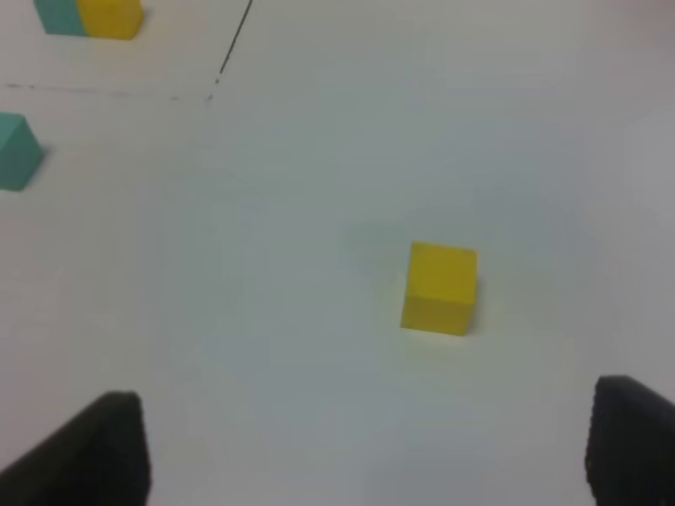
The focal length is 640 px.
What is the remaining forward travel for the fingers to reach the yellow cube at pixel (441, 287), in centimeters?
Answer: 24.2
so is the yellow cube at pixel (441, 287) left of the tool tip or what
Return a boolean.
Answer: false
